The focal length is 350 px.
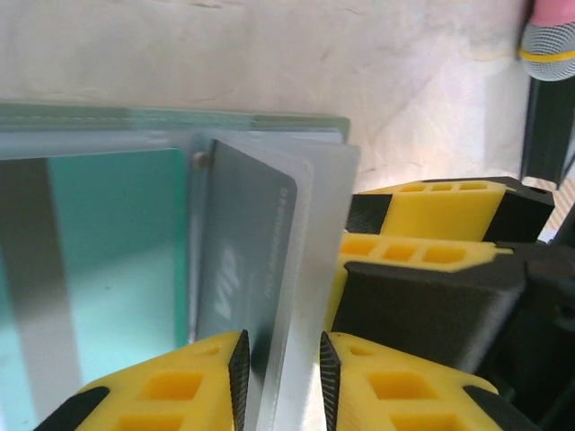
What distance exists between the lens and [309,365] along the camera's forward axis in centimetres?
10.0

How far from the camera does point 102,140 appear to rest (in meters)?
0.098

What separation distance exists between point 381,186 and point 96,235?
0.164 meters

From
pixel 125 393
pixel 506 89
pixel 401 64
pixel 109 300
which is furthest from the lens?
pixel 506 89

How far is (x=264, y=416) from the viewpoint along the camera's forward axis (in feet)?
0.321

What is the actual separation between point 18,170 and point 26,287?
30 millimetres

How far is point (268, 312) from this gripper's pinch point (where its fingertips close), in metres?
0.011

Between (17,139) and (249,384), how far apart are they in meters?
0.087

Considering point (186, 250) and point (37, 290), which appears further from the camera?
point (186, 250)

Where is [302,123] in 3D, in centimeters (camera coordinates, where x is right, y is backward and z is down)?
(0.8, -14.9, -3.9)

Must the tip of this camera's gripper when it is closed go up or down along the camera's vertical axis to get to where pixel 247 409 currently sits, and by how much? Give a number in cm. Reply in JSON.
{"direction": "down", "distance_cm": 2.1}

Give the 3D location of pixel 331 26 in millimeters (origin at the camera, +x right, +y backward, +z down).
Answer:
(20, -142, -77)

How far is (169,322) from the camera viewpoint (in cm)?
12.3

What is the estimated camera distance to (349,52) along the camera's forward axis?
15.4cm

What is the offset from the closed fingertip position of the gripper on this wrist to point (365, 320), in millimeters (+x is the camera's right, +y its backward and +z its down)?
(20, 3, -9)

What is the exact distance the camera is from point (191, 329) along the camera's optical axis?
0.132 meters

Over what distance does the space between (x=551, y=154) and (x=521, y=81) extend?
0.399ft

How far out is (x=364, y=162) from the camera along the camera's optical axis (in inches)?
7.56

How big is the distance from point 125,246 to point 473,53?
25.4cm

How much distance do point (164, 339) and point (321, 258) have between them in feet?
0.230

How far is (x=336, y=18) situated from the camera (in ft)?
0.466

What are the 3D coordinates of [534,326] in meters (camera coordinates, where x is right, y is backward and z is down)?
(0.058, -0.081, 0.025)

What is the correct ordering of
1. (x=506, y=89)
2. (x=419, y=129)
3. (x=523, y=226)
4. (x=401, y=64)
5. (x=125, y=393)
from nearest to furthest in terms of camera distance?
1. (x=125, y=393)
2. (x=523, y=226)
3. (x=401, y=64)
4. (x=419, y=129)
5. (x=506, y=89)

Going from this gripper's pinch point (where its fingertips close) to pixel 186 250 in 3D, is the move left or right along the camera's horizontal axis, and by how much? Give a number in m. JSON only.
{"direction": "left", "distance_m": 0.033}

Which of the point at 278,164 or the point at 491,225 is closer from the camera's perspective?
the point at 278,164

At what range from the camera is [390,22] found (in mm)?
167

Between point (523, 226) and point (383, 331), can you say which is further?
point (523, 226)
